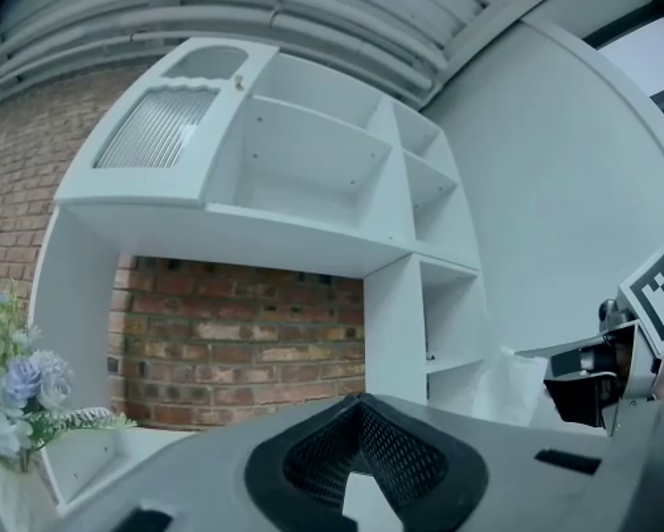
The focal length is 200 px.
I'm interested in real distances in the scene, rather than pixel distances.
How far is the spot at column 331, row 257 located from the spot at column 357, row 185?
Approx. 333 millimeters

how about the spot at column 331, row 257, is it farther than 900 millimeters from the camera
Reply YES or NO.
NO

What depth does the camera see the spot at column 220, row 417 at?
Approx. 402 millimeters

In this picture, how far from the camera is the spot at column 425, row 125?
Approx. 686 millimeters

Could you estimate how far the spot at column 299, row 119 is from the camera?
Approx. 440 millimeters

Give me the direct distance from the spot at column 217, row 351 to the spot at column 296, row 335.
Approx. 221 millimeters

